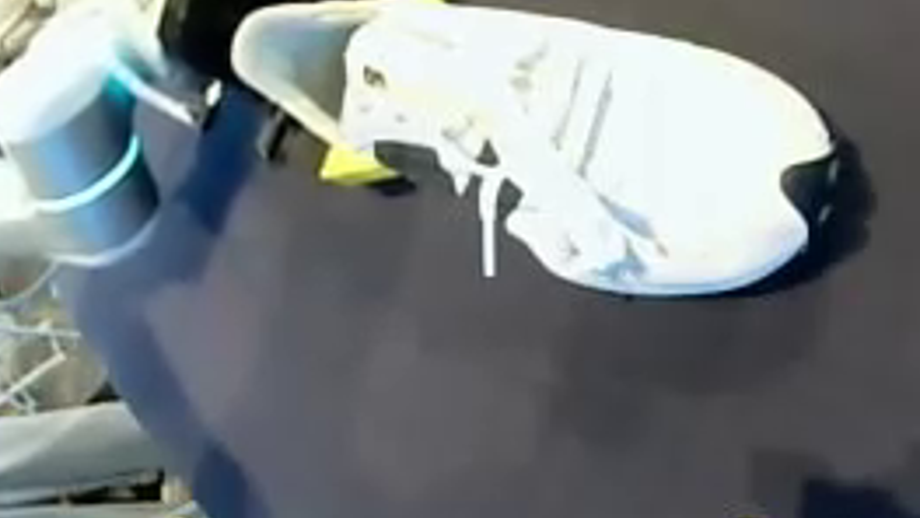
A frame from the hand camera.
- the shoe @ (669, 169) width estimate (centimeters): 9
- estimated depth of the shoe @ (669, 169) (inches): 10
